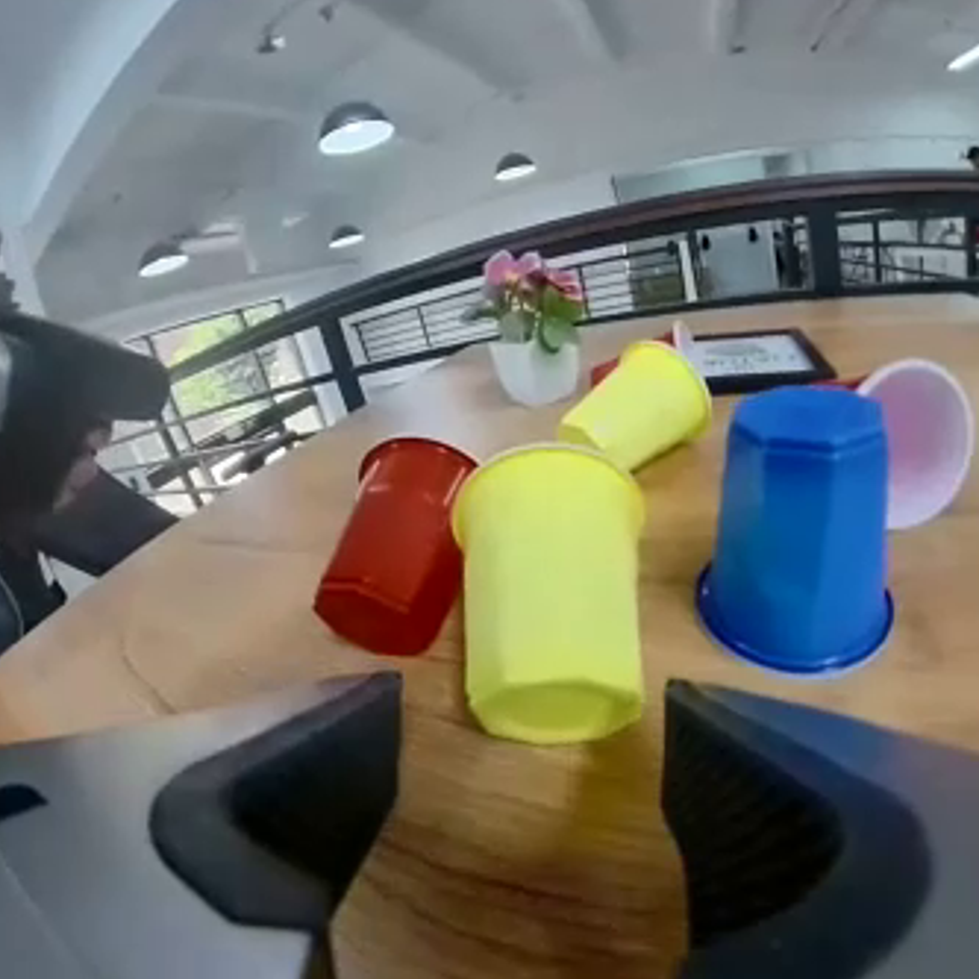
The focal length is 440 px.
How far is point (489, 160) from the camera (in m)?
4.957
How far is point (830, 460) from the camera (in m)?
0.107
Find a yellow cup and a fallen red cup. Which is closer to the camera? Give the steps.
Yellow cup: at (557, 589), depth ≈ 11.8 cm
Fallen red cup: at (398, 545), depth ≈ 16.5 cm
Compare the depths: 11.8 < 16.5
Closer: yellow cup
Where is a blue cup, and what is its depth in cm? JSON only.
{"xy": [798, 524], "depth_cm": 11.7}
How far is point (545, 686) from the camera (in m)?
0.104
